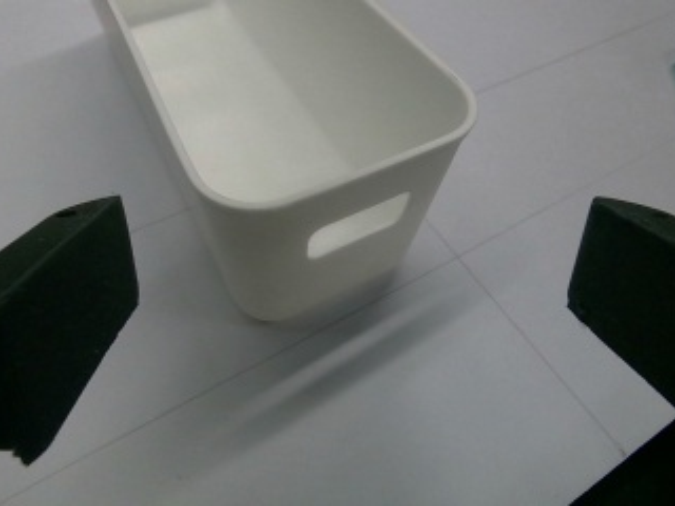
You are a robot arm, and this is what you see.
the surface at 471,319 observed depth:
8 inches.
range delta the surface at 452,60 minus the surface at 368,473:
6 inches.
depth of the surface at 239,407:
7 inches.
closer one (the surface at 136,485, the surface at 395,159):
The surface at 395,159.
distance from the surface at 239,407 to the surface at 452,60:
10 inches.
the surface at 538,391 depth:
8 inches.
